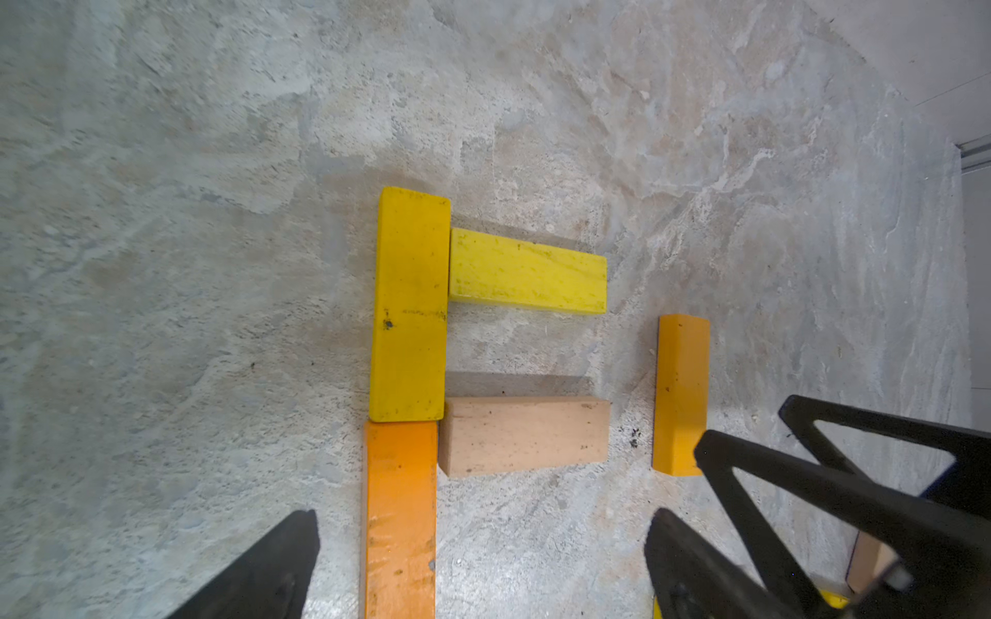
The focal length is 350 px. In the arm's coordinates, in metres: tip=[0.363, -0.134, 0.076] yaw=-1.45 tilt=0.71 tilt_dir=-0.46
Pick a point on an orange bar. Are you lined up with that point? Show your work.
Orange bar: pixel (400, 445)
Going straight down, the gripper lands at: (428, 470)
Gap right in the picture ≈ -0.012 m
Gap up in the picture ≈ 0.010 m
Picture right, in the arm's axes = (cos(yaw), sin(yaw)) = (cos(-1.45), sin(-1.45)) = (0.121, -0.993)
Picture up, in the arm's axes = (-sin(yaw), cos(yaw)) = (0.993, 0.121)
Move = gap right × picture right + gap up × picture up = -0.012 × (0.121, -0.993) + 0.010 × (0.993, 0.121) = (0.008, 0.013) m
Goal = tip + move = (0.363, -0.134) + (0.008, 0.013) = (0.371, -0.121) m
Distance to move = √(0.008² + 0.013²) = 0.015 m
Lined up (within 0.02 m)? 0.015 < 0.02, so yes
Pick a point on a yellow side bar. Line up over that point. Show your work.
Yellow side bar: pixel (683, 334)
Going straight down, the gripper lands at: (428, 470)
Gap right in the picture ≈ 0.150 m
Gap up in the picture ≈ 0.055 m
Picture right, in the arm's axes = (cos(yaw), sin(yaw)) = (cos(-1.45), sin(-1.45)) = (0.121, -0.993)
Picture up, in the arm's axes = (-sin(yaw), cos(yaw)) = (0.993, 0.121)
Move = gap right × picture right + gap up × picture up = 0.150 × (0.121, -0.993) + 0.055 × (0.993, 0.121) = (0.073, -0.142) m
Goal = tip + move = (0.363, -0.134) + (0.073, -0.142) = (0.436, -0.276) m
Distance to move = √(0.073² + (-0.142)²) = 0.160 m
Lined up before the move (within 0.02 m)? 0.160 ≥ 0.02, so no
